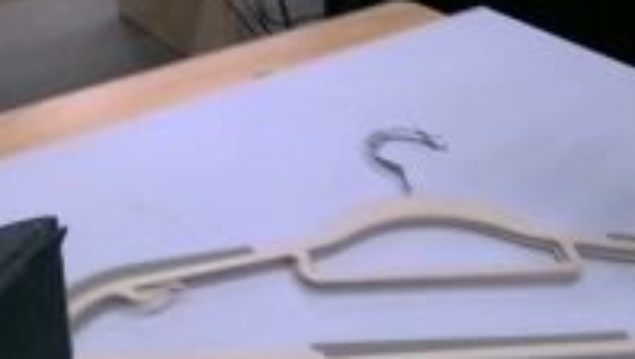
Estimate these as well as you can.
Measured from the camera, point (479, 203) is 42 cm away.
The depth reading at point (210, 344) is 32 cm.
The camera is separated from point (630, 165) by 48 cm.
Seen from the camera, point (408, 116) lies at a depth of 52 cm.
